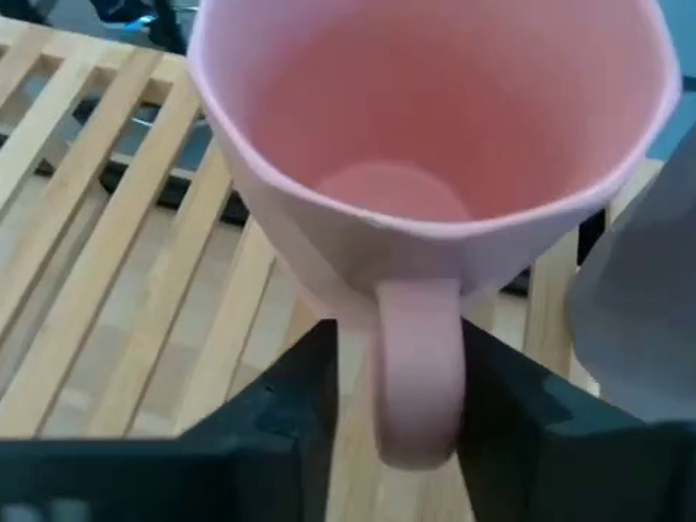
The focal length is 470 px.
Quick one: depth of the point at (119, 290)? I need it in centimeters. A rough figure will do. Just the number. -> 17
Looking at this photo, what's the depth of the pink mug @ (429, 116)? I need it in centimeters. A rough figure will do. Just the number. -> 14
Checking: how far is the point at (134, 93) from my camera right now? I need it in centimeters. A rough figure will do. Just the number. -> 20
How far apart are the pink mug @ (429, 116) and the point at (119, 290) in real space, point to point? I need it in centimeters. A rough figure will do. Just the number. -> 12
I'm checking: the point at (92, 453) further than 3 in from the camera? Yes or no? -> no
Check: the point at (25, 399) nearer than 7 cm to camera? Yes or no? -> no
